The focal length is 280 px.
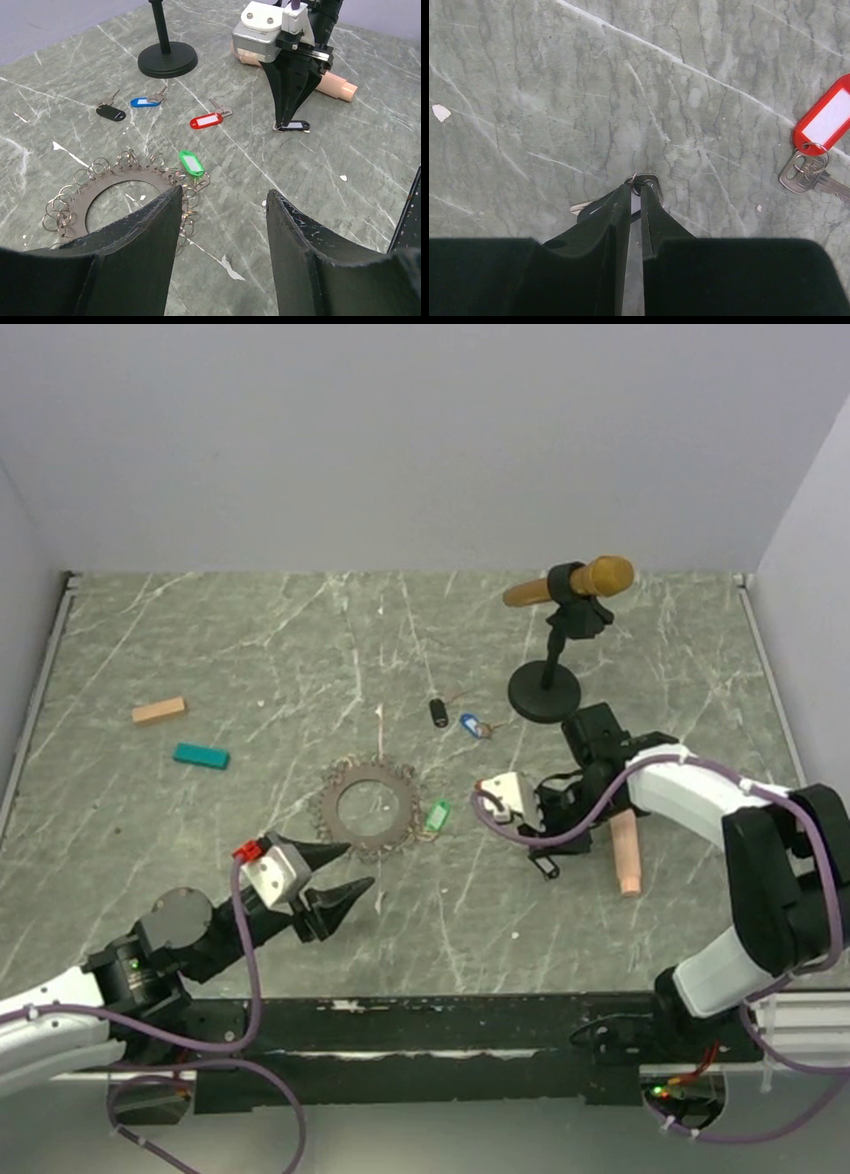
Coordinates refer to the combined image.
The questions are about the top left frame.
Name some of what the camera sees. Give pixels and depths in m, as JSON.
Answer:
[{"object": "red-tagged key", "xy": [208, 121], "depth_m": 0.422}, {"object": "black-tagged key", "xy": [292, 125], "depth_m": 0.400}]

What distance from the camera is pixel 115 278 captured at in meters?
0.070

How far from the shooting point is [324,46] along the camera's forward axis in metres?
0.284

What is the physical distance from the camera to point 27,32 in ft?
1.932

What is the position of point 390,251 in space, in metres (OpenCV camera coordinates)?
(0.183, 0.096, 0.272)

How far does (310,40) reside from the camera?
27.8 cm

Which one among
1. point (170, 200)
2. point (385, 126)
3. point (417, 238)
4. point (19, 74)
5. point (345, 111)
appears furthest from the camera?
point (19, 74)

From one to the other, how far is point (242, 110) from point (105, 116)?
0.211 meters

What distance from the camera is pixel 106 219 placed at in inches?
12.94

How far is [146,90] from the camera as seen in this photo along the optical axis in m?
0.490

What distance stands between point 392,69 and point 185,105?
14.92 inches

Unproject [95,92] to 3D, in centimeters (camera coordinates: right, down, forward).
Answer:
(-19.3, -10.9, 49.6)

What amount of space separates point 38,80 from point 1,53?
0.370 feet

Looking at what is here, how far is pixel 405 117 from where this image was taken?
15.80 inches

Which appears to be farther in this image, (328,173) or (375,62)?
(375,62)

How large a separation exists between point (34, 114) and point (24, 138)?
57 millimetres

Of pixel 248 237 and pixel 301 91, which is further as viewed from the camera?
pixel 301 91

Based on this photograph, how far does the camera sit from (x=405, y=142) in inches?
14.50
